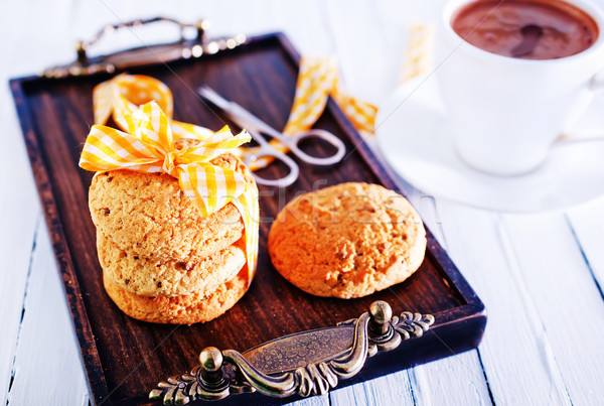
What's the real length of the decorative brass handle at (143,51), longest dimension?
123 mm

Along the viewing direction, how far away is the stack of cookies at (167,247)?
385 mm

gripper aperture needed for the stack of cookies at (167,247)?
78 mm

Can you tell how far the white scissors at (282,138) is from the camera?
503 mm

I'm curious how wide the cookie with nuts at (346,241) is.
71 mm

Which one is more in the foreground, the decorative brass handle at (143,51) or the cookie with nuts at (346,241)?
the cookie with nuts

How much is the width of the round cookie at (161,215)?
64 mm

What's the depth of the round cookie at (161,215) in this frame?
388 mm

